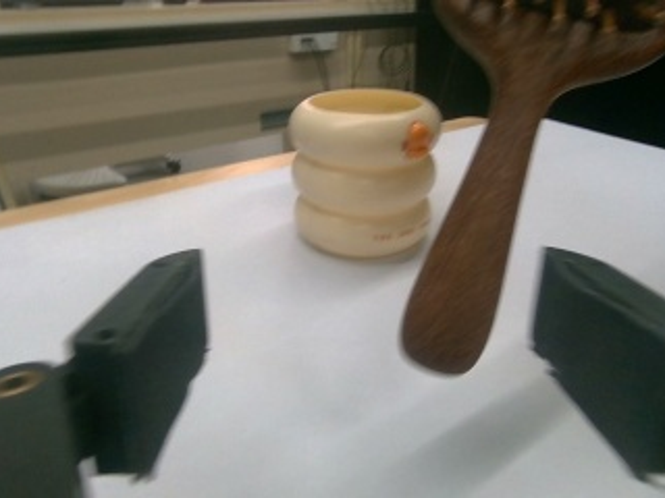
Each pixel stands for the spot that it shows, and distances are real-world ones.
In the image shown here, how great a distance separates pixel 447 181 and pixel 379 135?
18.8cm

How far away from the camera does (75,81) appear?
46.85 inches

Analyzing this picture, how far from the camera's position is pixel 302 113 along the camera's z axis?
286 millimetres

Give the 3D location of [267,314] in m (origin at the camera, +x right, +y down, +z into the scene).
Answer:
(-0.038, 0.038, 0.261)

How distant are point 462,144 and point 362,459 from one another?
0.432m

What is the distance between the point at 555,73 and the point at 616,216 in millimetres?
265

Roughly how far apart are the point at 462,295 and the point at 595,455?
0.321 ft

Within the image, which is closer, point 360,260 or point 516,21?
point 516,21

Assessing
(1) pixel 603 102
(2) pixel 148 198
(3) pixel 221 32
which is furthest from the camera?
(3) pixel 221 32

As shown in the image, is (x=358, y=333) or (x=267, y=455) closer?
(x=267, y=455)

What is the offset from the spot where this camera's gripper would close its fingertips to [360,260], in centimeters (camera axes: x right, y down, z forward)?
(1.1, 0.2, 19.9)

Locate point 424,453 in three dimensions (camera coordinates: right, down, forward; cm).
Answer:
(3.7, 8.3, 18.3)

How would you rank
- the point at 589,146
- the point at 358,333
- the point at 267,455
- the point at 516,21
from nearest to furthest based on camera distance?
the point at 516,21
the point at 267,455
the point at 358,333
the point at 589,146

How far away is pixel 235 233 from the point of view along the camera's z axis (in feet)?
1.138

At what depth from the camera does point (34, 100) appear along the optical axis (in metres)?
1.156

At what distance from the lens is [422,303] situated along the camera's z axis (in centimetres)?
15.3

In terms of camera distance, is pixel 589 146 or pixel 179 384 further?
pixel 589 146

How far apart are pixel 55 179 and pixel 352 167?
1293 mm

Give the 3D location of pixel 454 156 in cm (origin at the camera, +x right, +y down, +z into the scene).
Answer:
(13.2, -10.1, 49.4)

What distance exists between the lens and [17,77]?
1.115 metres

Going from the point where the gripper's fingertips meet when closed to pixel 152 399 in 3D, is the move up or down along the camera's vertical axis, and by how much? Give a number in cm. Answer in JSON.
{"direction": "down", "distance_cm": 1.7}

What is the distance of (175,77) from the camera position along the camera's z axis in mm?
1330

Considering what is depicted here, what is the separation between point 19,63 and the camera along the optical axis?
1104 millimetres

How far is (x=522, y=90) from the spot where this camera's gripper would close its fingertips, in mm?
95

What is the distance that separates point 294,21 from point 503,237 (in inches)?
44.81

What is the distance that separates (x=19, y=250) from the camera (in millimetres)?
322

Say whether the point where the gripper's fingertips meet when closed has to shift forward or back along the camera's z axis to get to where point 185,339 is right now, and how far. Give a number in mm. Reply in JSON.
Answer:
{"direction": "back", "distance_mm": 33}
